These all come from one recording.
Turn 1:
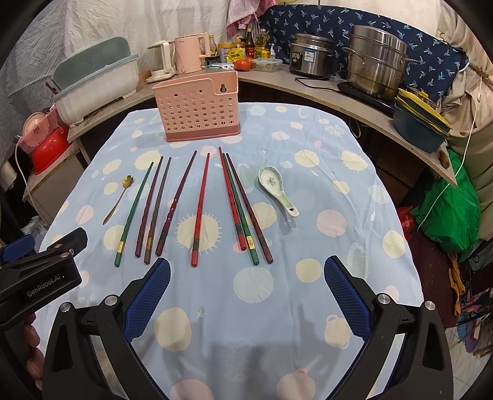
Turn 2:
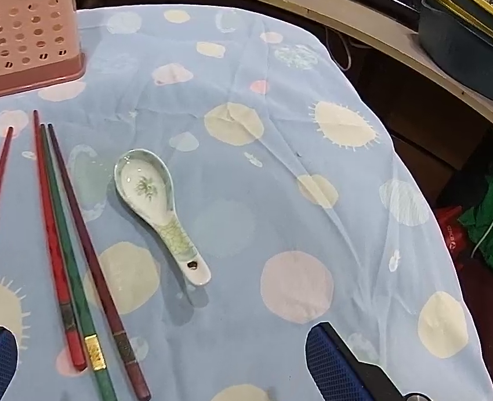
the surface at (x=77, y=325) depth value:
175 millimetres.
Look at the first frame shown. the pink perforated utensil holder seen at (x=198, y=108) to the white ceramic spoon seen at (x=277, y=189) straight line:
250 millimetres.
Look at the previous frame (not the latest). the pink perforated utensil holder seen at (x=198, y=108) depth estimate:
368 millimetres.
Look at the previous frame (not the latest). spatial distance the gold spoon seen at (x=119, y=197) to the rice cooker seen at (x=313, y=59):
1035 millimetres.
